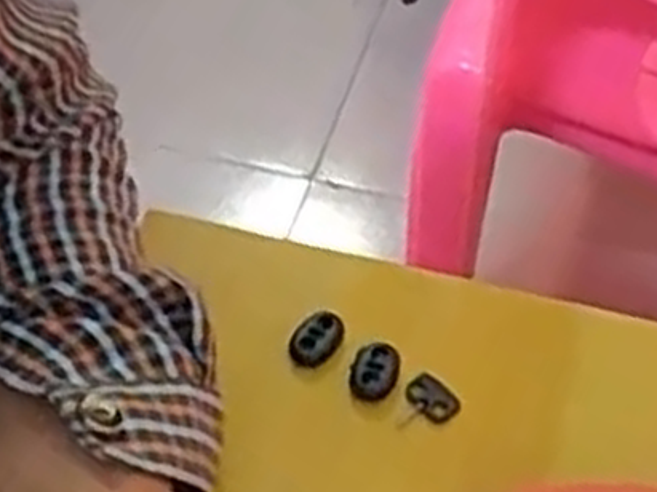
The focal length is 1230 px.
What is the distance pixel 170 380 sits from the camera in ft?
1.114

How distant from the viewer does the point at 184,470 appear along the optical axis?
12.74 inches

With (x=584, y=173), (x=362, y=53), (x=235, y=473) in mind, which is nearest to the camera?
(x=235, y=473)

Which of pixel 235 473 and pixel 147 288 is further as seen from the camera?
pixel 235 473

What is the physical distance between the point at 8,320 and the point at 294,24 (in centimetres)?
134.4

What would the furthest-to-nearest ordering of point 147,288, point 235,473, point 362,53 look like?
point 362,53, point 235,473, point 147,288

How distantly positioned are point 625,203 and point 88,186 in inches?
27.09

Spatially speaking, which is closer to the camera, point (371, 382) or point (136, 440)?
point (136, 440)

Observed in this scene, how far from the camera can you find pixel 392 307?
429mm

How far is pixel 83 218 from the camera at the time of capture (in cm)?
37.3

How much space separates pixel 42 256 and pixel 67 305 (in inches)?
0.91

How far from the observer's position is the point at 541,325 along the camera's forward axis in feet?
1.398

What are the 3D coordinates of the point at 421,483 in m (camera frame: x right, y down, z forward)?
(0.030, 0.075, 0.395)

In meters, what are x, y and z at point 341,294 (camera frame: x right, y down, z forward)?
(0.005, 0.017, 0.433)

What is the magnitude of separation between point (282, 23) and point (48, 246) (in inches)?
52.59

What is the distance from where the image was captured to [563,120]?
2.397 ft

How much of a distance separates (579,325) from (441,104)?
371 millimetres

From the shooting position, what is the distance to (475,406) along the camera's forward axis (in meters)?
0.412

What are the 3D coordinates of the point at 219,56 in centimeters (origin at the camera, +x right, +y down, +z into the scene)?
(-15.2, -26.5, 171.4)

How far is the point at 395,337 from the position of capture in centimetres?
42.3

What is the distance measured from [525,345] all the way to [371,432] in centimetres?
6.1

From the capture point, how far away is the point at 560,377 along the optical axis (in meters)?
0.417

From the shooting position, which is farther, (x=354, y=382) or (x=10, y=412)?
(x=354, y=382)
